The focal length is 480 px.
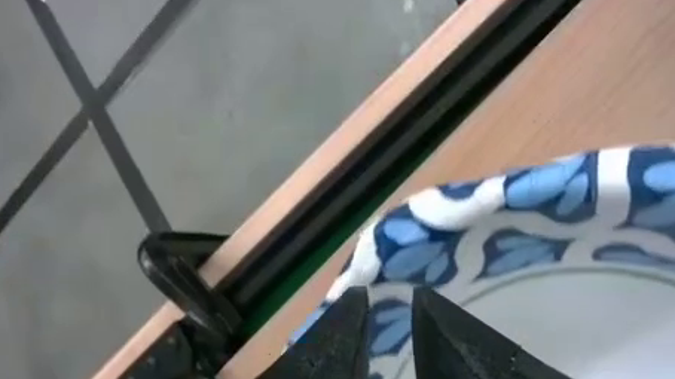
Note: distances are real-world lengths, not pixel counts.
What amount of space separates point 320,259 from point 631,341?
0.507 ft

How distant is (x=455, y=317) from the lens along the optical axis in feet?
0.28

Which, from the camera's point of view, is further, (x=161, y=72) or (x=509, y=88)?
(x=161, y=72)

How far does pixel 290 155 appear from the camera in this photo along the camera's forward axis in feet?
4.10

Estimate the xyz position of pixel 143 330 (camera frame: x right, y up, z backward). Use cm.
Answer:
(-12.5, -9.1, -30.5)

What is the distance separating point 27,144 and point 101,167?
38.9 centimetres

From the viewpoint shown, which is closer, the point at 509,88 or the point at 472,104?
the point at 509,88

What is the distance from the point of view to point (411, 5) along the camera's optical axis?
1.15 meters

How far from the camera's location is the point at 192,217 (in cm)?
137.0

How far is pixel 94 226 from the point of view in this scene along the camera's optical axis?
1.54 meters

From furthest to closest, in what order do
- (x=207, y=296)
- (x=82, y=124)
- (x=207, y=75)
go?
(x=82, y=124) → (x=207, y=75) → (x=207, y=296)

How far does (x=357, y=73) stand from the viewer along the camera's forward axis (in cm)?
119.3

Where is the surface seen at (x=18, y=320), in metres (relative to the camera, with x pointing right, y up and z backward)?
(-1.121, -0.461, -1.670)

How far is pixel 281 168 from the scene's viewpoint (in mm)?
1258

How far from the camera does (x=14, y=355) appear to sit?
65.66 inches

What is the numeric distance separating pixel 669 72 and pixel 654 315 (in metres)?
0.08

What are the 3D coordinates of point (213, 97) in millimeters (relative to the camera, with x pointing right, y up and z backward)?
(-348, 257, -1381)

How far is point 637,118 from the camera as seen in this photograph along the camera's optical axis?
15.8 cm

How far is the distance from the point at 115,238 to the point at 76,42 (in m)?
0.69

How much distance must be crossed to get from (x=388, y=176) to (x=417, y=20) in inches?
39.03

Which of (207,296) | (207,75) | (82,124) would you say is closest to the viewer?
(207,296)

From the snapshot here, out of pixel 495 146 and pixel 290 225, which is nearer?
pixel 495 146
